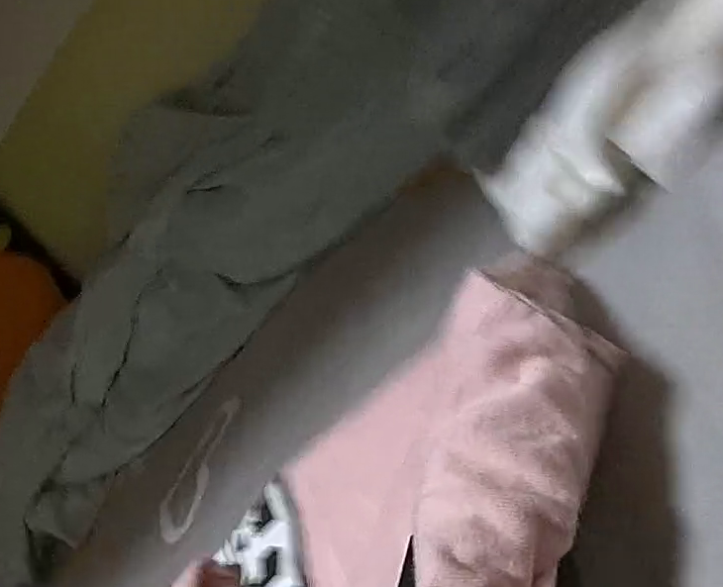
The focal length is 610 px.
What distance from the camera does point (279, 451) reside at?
0.32 meters

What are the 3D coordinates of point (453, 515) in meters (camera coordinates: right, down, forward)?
(0.015, 0.039, 0.101)

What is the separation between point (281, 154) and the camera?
52.2 cm

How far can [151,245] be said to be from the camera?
67.2 cm

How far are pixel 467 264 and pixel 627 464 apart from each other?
0.16m

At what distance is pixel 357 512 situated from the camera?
0.18m

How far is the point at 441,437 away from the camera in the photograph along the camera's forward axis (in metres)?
0.12

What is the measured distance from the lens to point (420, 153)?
17.33 inches

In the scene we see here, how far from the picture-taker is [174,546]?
374 mm

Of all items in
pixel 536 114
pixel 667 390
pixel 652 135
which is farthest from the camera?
pixel 536 114

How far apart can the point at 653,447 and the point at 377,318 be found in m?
0.21

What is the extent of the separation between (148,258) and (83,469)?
269 mm

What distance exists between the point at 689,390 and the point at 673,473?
0.02 m

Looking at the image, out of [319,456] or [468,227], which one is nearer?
[319,456]

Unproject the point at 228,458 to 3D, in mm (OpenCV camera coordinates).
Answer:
(-91, 106, 389)

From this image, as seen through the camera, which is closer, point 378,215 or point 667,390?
point 667,390

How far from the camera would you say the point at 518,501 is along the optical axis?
100 millimetres

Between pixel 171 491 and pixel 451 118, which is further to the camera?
pixel 171 491

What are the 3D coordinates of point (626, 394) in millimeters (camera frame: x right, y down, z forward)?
(66, 24, 141)

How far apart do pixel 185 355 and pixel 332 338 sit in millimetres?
284

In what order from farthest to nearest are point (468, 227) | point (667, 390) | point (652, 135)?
point (468, 227)
point (652, 135)
point (667, 390)

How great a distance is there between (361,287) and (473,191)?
0.310 ft

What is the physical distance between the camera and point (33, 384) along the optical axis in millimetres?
783
